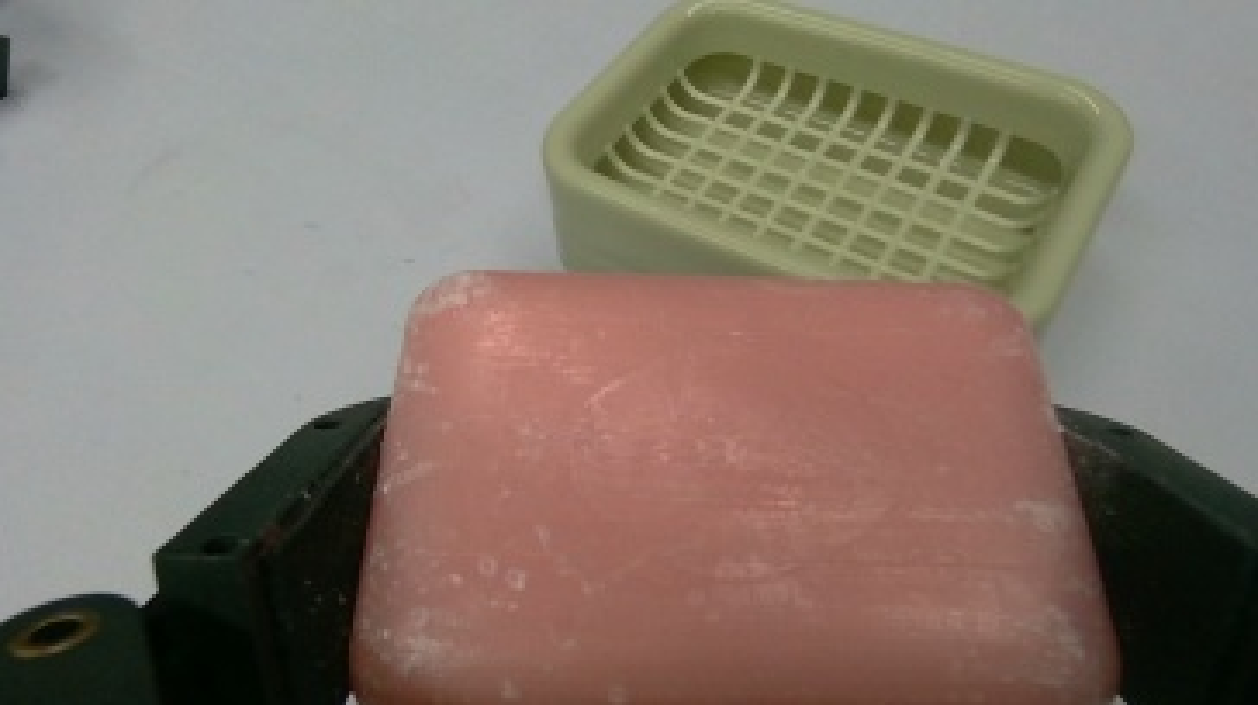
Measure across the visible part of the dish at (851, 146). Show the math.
Physical span ~ 12.7 cm
Edges: (554, 119), (1109, 192)
Span in the image = sqrt((1109 - 554)**2 + (192 - 119)**2) = 560 px
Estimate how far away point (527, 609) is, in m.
0.069
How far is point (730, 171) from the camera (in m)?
0.195
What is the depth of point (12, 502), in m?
0.179
